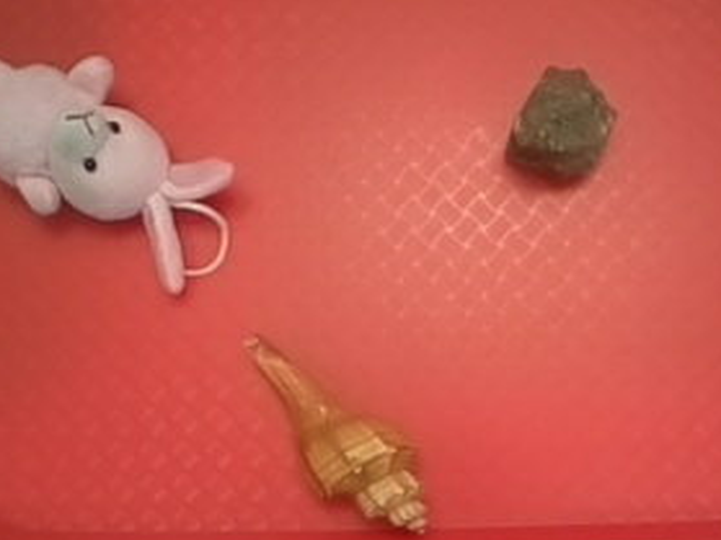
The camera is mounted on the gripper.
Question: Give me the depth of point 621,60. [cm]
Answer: 30

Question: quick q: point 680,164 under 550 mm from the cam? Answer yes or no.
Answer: Yes

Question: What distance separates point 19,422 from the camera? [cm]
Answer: 31

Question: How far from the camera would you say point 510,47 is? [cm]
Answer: 31

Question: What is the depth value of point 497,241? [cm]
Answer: 30

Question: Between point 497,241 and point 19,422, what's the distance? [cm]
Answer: 18

